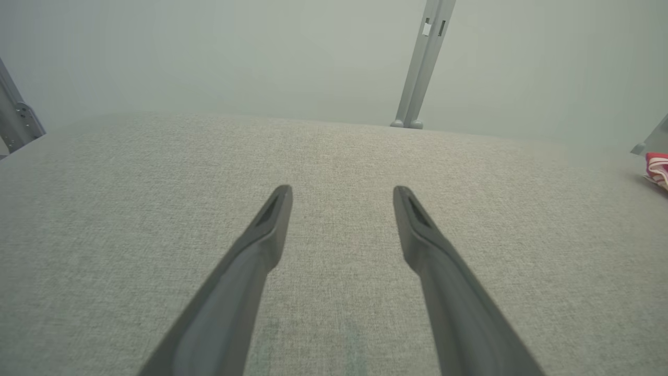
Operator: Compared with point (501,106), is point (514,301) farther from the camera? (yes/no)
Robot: no
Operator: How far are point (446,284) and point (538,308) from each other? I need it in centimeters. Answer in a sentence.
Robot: The Euclidean distance from point (446,284) to point (538,308) measures 15.0cm.
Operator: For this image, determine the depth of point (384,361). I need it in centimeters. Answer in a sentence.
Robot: The depth of point (384,361) is 13.4cm.
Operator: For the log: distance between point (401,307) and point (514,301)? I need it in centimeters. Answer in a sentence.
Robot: The estimated distance from point (514,301) to point (401,307) is 7.9cm.
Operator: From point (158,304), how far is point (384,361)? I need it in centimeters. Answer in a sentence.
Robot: A string stretched from point (158,304) to point (384,361) would measure 12.8cm.
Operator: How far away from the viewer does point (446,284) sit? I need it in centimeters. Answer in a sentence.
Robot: The distance between the lens and point (446,284) is 6.9cm.
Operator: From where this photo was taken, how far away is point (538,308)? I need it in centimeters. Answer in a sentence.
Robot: From the viewpoint of this photo, point (538,308) is 16.4cm away.
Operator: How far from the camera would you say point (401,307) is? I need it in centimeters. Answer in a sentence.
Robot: Point (401,307) has a depth from the camera of 15.5cm.
